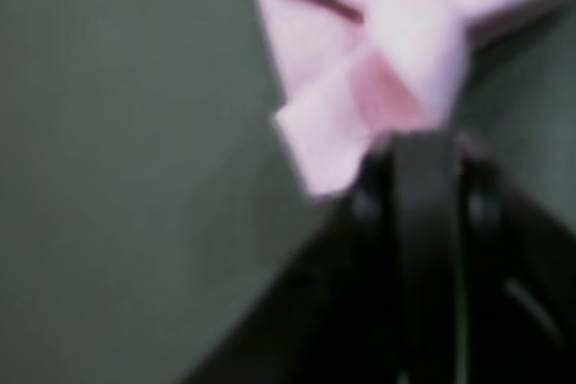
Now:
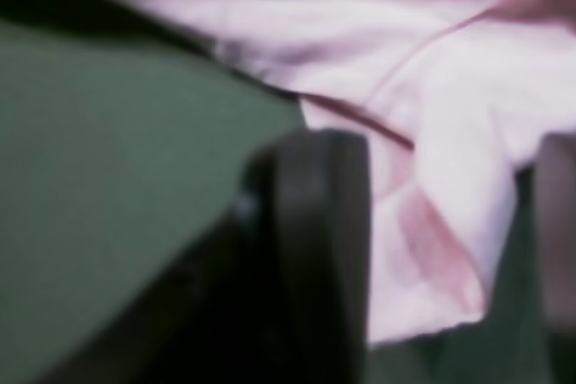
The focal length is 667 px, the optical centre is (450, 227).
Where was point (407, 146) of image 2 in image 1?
[358, 19]
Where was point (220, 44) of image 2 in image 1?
out of view
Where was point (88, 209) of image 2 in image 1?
[36, 87]
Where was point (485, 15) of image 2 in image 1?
out of view
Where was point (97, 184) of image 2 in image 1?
[47, 61]
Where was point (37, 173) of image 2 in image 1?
out of view
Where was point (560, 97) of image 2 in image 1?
out of view
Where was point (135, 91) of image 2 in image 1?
out of view
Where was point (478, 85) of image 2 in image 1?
out of view
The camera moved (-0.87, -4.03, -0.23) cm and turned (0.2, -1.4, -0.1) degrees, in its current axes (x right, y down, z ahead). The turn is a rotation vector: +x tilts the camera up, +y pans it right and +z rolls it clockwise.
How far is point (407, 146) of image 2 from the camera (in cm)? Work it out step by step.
Match in image 1: (358, 19)
Lens distortion: small
With the camera's turn undone = (358, 19) rotated by (-0.2, 1.4, 0.1) degrees = (375, 22)
Shift in y = 22 − 146 = -124 px
Pixels from centre = 22 − 227 = -205 px
Depth = (focal length × move down − pixels from centre × move ahead) ÷ shift = (667 × (-4.03) − (-205) × (-0.23)) ÷ (-124) = (-2688.01 − 47.15) ÷ (-124) = -2735.16 ÷ (-124) = 22.1 cm
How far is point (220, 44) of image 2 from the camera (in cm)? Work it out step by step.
Match in image 1: out of view, so can't triangulate
Estimated depth ≈ 23.0 cm
